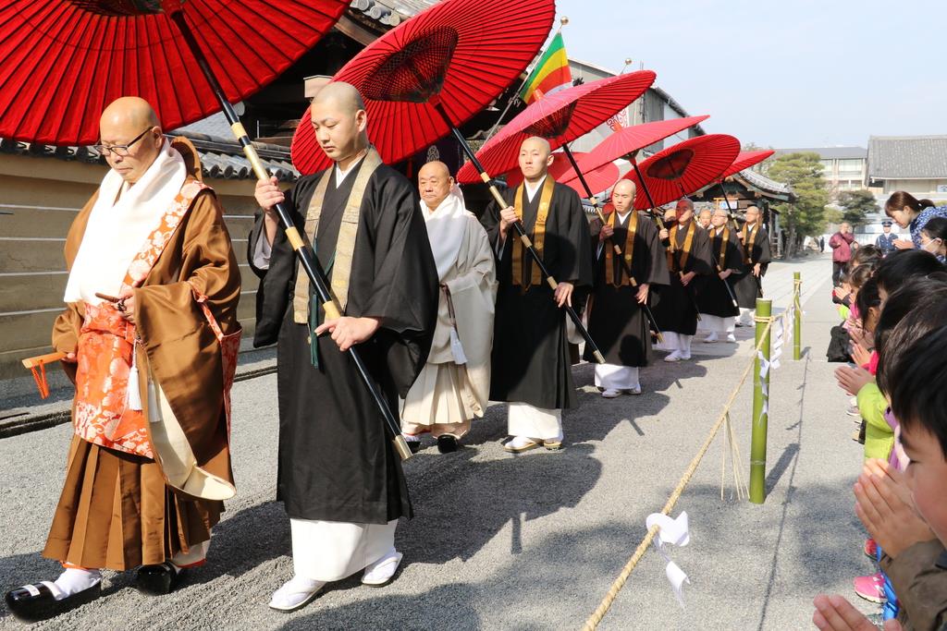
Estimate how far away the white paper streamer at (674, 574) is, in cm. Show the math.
Endpoints: (673, 517), (682, 607)
Physical size ≈ 22.3 cm
Apparent size = sqrt((682 - 673)^2 + (607 - 517)^2) = 90 px
Focal length ≈ 820 px
Distance = focal length * physical size / apparent size = 820 * 22.3 / 90 = 203.2 cm
